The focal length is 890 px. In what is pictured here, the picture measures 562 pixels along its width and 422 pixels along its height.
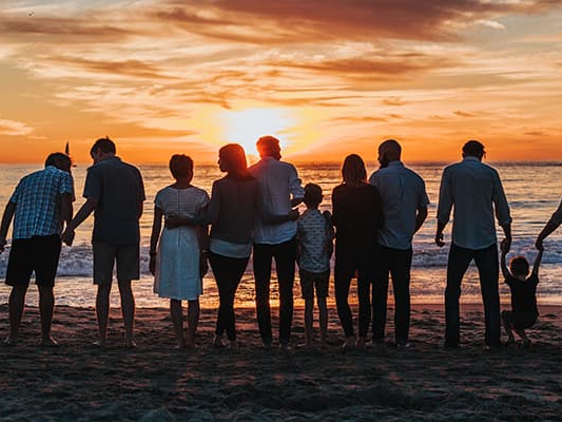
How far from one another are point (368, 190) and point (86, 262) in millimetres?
11211

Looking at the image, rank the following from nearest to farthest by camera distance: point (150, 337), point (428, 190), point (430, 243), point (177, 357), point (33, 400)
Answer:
point (33, 400) → point (177, 357) → point (150, 337) → point (430, 243) → point (428, 190)

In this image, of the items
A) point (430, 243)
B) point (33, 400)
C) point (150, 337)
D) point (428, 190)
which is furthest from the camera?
point (428, 190)

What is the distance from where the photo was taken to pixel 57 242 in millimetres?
7654

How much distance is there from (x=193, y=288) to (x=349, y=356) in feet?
4.71

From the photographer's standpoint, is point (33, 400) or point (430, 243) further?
point (430, 243)

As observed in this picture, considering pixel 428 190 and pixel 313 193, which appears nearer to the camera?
pixel 313 193

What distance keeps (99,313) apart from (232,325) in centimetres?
118

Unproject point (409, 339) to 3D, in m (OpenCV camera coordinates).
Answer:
(1.26, 1.26, 8.84)

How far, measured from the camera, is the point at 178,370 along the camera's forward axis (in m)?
6.59

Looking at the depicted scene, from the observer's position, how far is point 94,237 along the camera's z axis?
24.8 feet

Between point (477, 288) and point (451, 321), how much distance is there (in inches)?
265

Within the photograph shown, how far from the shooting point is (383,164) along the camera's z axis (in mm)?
8023

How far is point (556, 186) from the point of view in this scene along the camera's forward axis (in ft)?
222

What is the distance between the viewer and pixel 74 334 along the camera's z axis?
8951mm

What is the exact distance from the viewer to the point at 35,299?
1264 centimetres

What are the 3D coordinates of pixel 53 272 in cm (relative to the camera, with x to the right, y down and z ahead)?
(-198, 54, 768)

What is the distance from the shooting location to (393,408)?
18.1 feet

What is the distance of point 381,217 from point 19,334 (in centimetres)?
373

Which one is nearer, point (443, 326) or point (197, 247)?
point (197, 247)

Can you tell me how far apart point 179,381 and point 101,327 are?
6.32ft

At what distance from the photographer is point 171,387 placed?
5.97m

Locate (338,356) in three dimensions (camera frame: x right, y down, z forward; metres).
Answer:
(0.48, 1.21, 7.52)
